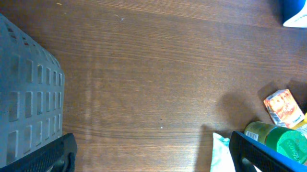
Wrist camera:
[request] How far is the grey slotted basket near (28, 95) from the end of the gripper fingers? Roughly is fine.
[reply] 17 cm
